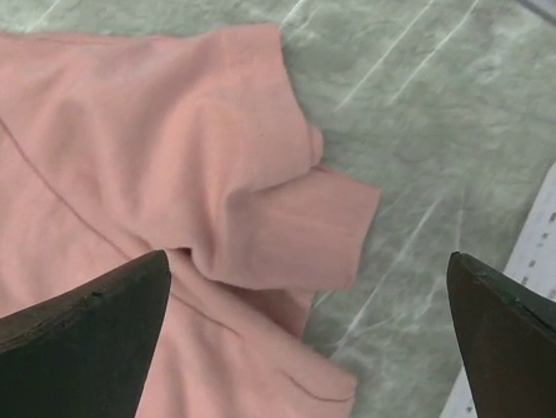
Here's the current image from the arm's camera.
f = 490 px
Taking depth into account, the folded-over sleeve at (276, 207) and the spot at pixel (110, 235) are 7.4 centimetres apart.
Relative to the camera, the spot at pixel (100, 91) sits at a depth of 19.3 centimetres.
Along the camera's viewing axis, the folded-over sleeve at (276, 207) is 23.0 centimetres out.
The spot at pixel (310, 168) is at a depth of 22.2 centimetres.
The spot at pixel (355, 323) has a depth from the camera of 24.5 centimetres.
